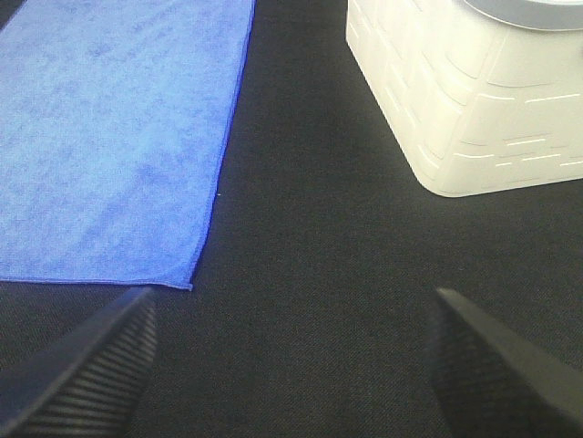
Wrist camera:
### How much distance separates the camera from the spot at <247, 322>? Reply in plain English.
In camera coordinates, the spot at <247, 322> has a depth of 36.4 centimeters.

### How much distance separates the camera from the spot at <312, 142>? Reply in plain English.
In camera coordinates, the spot at <312, 142> has a depth of 49.3 centimeters.

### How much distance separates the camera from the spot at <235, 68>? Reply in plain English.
In camera coordinates, the spot at <235, 68> has a depth of 55.7 centimeters.

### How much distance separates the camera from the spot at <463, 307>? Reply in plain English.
In camera coordinates, the spot at <463, 307> has a depth of 10.5 centimeters.

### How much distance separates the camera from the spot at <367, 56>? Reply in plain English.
In camera coordinates, the spot at <367, 56> has a depth of 53.3 centimeters.

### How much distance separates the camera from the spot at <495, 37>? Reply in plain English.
In camera coordinates, the spot at <495, 37> has a depth of 29.4 centimeters.

